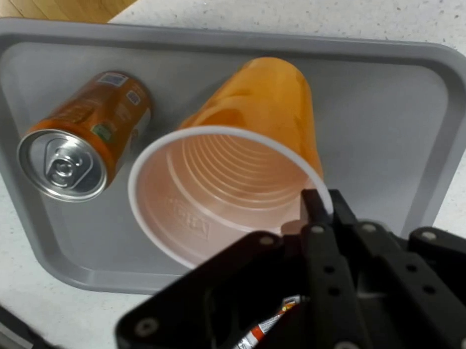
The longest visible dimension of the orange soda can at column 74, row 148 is 0.109 metres.
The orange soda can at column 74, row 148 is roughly 0.056 metres across.
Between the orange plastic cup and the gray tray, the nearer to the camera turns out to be the orange plastic cup.
